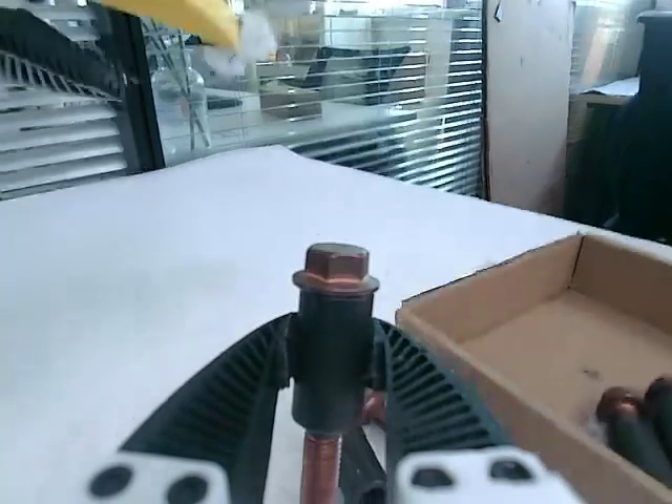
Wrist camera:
Which is closer to the camera if you compare pixel (269,256) and pixel (405,144)?
=> Pixel (269,256)
Of pixel (49,350) and pixel (437,89), which lies nearer to the camera?
=> Pixel (49,350)
Need depth of pixel (421,421) from the camera.
=> 0.089 m
How far is pixel (457,84) from me, looking through this camera?
=> 1.165 m
the depth at pixel (230,263)?
=> 0.380 m
